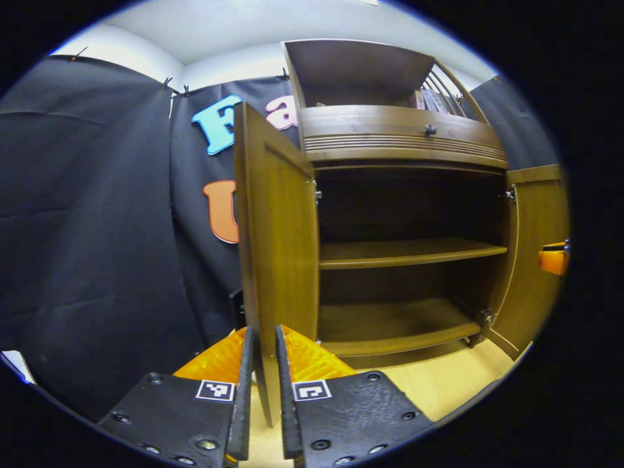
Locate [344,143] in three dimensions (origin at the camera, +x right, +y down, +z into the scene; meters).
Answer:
(0.065, -0.183, 0.344)

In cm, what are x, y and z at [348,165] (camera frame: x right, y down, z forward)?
(7.0, -13.8, 35.3)

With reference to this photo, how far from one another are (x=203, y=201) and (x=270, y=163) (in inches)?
27.75

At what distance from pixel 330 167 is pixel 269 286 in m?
0.288

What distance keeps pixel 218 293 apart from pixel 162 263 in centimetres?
31.3

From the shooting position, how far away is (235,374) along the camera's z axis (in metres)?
0.070

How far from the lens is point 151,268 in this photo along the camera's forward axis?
50.3 centimetres

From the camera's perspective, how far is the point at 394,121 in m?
0.338

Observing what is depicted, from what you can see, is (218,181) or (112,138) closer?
(112,138)

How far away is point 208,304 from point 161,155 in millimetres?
742

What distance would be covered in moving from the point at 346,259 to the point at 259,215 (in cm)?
29.8

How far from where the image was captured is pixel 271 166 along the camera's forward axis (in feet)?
0.496

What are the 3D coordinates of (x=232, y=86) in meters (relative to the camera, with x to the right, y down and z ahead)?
(-0.339, -0.846, 0.727)

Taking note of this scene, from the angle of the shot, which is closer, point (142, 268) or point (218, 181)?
point (142, 268)

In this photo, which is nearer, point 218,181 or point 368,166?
point 368,166

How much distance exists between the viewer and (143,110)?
0.445 meters

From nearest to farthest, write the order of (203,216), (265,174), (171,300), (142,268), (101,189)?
(265,174)
(101,189)
(142,268)
(171,300)
(203,216)

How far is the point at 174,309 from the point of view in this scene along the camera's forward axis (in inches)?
22.73

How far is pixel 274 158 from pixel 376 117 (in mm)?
311

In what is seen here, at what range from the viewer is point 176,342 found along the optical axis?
547 mm

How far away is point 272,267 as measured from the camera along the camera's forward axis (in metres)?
0.147

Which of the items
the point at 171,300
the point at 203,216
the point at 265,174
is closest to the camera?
the point at 265,174

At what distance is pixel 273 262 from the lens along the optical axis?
149 mm
